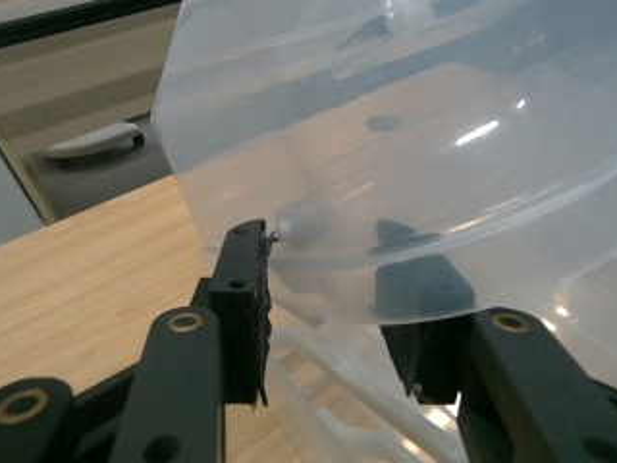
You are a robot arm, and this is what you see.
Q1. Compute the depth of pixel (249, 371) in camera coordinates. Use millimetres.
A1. 79 mm

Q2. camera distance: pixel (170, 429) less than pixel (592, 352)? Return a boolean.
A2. True

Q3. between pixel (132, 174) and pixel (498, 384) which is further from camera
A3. Pixel (132, 174)

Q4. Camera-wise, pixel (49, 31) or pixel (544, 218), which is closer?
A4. Pixel (544, 218)

